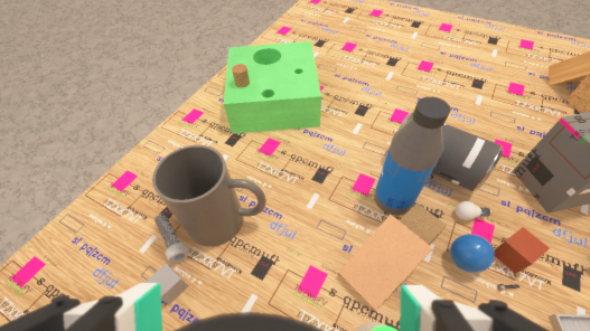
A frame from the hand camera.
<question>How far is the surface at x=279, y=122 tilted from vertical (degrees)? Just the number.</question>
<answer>0</answer>
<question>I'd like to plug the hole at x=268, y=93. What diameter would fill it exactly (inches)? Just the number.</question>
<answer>0.8</answer>
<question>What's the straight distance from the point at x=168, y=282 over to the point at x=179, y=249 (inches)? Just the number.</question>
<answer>1.6</answer>
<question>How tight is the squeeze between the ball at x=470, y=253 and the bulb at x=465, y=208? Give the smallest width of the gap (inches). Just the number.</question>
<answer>1.2</answer>
